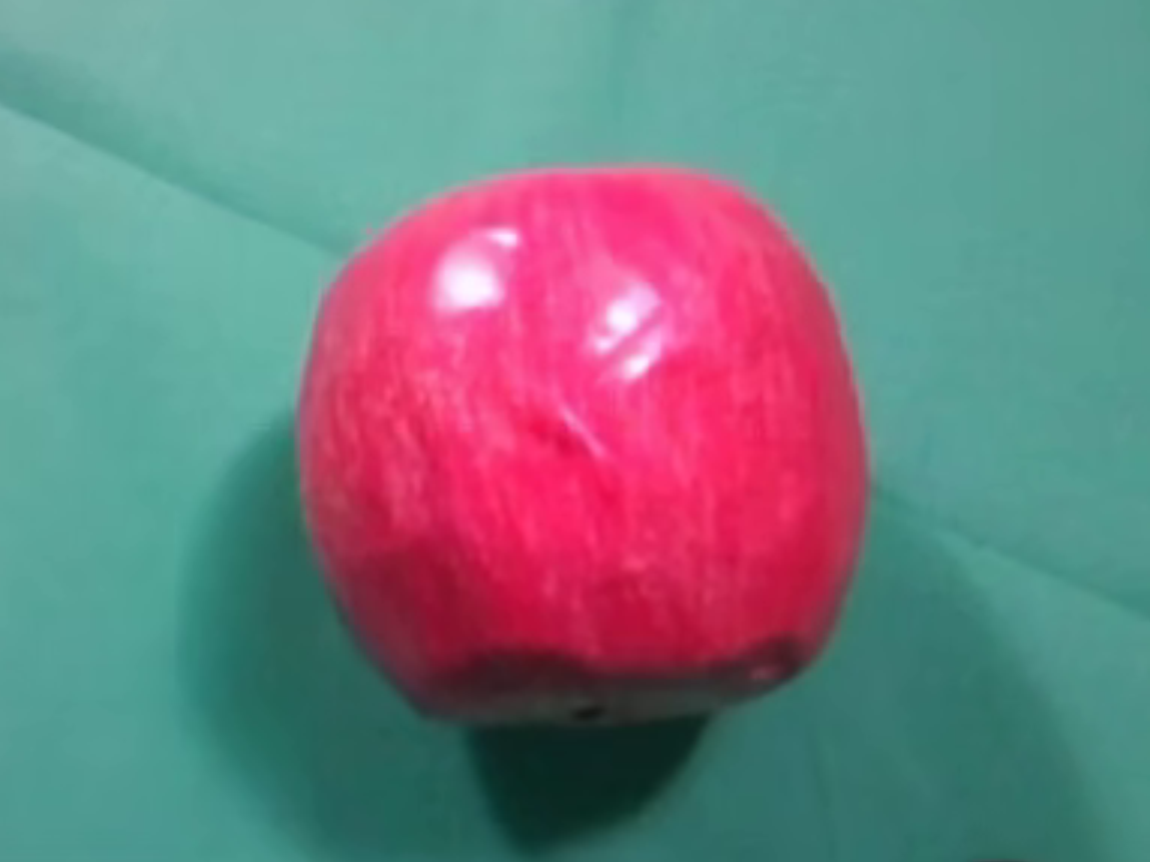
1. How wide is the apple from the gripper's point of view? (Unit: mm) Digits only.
71
